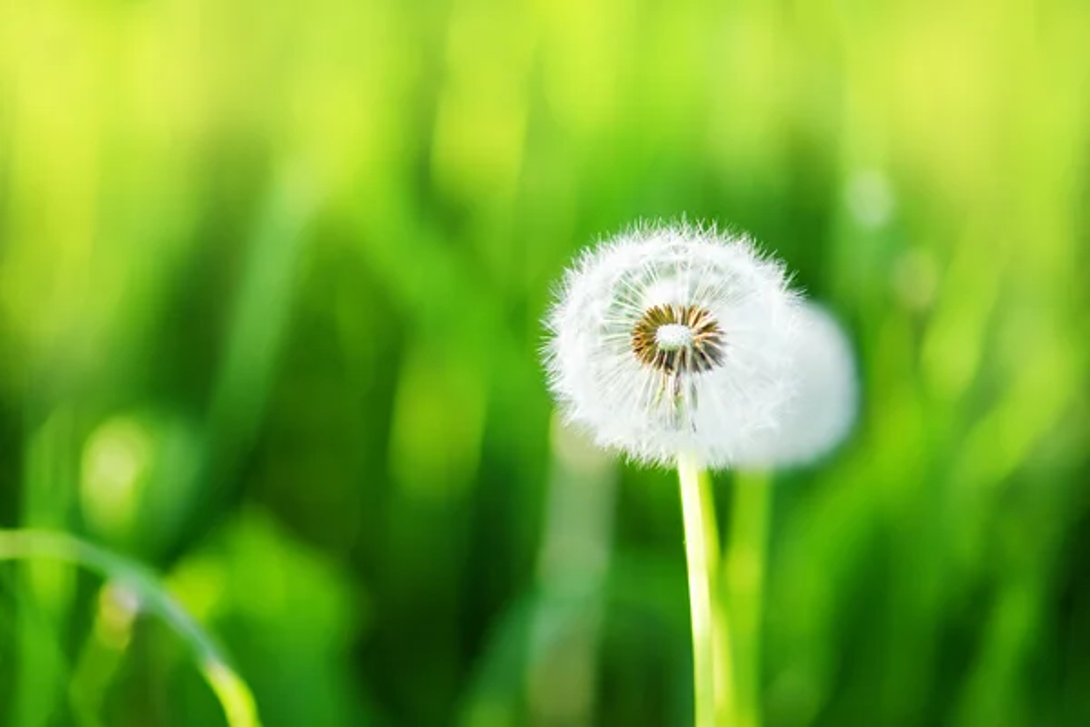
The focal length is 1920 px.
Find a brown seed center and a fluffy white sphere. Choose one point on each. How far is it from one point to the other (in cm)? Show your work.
Brown seed center: pixel (676, 340), depth ≈ 32.9 cm
Fluffy white sphere: pixel (673, 344), depth ≈ 32.9 cm
Gap across the image ≈ 0.1 cm
Depth gap = 32.9 - 32.9 = 0.0 cm
Straight-line distance = √(gap across the image² + depth gap²) = √(0.1² + 0.0²) = 0.1 cm
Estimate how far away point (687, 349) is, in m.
0.332
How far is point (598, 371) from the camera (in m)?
0.344
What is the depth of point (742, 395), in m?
0.342
